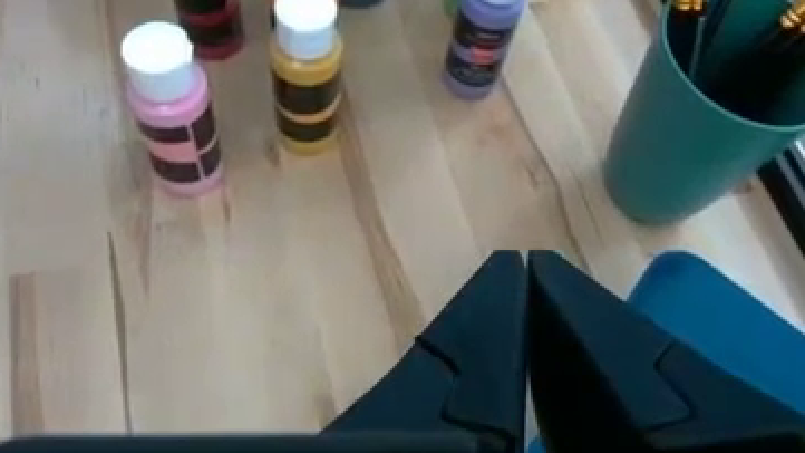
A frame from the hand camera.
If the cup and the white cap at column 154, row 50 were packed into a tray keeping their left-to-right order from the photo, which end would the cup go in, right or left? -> right
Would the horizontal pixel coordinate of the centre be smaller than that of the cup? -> yes
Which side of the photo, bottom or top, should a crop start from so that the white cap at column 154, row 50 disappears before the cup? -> top
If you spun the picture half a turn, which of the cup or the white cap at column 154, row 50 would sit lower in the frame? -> the white cap
